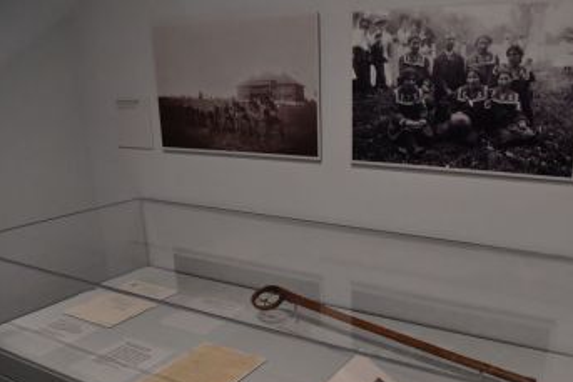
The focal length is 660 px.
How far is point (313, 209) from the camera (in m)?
2.051
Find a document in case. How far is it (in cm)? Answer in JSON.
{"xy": [197, 377], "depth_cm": 158.7}
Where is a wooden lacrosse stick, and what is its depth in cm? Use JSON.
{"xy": [281, 296], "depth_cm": 186.4}
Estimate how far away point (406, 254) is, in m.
1.936
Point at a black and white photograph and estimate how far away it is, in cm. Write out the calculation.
Location: (239, 85)
Edges: (156, 74), (318, 95)
Span in pixels = sqrt((318 - 156)**2 + (95 - 74)**2) = 163 px
Actual span ~ 50.8 cm
Depth = focal length * actual span / span in pixels = 660 * 50.8 / 163 = 205.7 cm
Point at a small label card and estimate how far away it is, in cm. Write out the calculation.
Location: (121, 362)
Edges: (79, 372), (169, 351)
Span in pixels = sqrt((169 - 79)**2 + (372 - 351)**2) = 92 px
Actual span ~ 23.4 cm
Depth = focal length * actual span / span in pixels = 660 * 23.4 / 92 = 167.9 cm
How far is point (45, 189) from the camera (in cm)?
224.9
